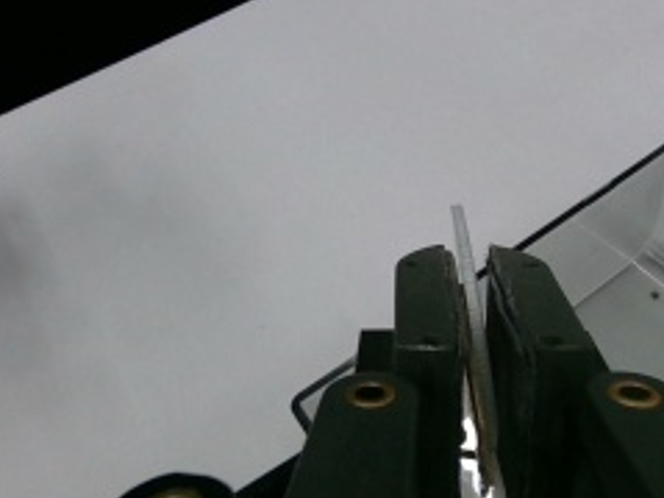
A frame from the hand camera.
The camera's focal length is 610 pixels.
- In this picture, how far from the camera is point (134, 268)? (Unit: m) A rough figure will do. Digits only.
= 0.24
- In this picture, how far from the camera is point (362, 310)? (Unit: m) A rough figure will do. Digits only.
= 0.20
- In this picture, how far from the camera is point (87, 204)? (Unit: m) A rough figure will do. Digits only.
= 0.27
